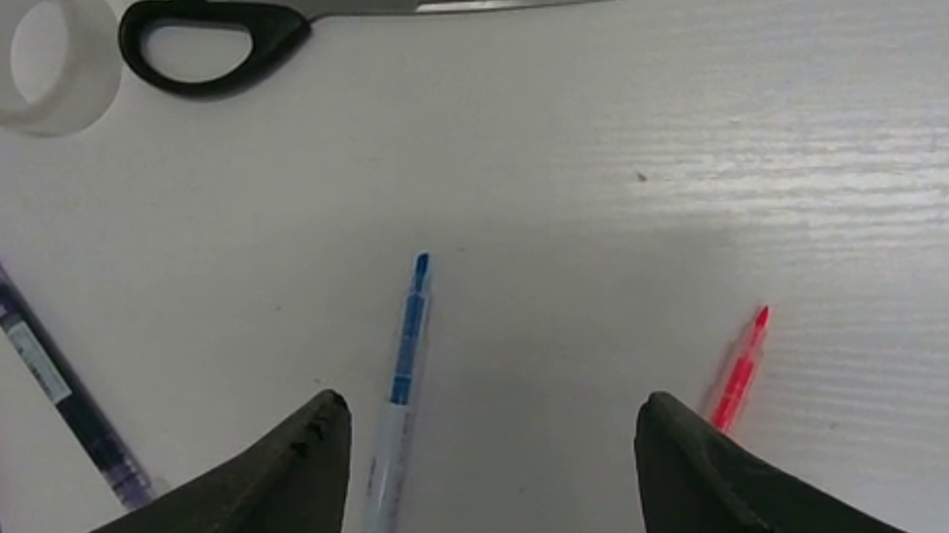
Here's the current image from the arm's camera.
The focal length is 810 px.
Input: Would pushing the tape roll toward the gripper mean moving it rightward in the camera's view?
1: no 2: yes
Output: 2
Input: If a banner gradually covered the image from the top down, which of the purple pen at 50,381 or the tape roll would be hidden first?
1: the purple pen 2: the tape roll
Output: 2
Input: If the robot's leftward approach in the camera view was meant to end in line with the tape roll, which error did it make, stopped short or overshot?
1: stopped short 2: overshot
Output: 1
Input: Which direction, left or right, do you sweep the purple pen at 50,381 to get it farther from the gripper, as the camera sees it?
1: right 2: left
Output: 2
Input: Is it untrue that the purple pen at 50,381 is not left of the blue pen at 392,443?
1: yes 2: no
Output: 1
